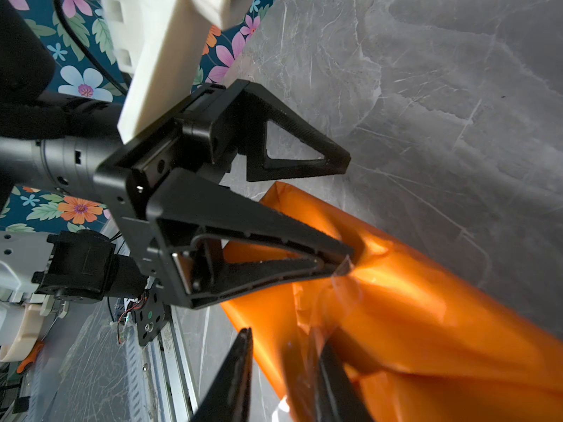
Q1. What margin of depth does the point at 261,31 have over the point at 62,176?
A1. Roughly 37.3 cm.

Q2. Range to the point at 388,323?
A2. Close to 8.4 cm.

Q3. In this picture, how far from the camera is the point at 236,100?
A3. Depth: 13.8 cm.

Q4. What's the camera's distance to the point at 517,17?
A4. Maybe 21.2 cm.

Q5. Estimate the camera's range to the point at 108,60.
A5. 48.0 cm from the camera.

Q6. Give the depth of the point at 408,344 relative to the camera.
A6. It's 7.8 cm away.

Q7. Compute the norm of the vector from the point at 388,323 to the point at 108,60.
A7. roughly 65.4 cm

